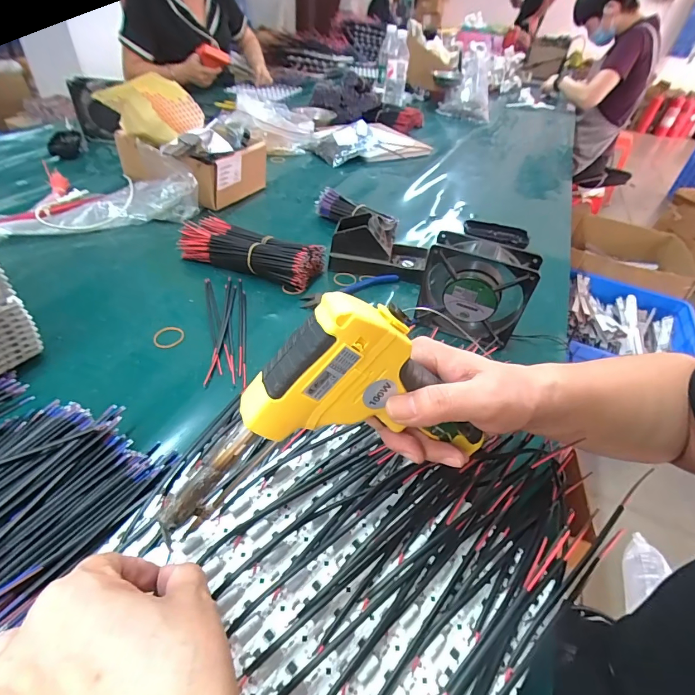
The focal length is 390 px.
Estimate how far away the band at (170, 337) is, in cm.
46.1
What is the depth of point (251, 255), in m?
0.550
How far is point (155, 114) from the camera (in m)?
0.586
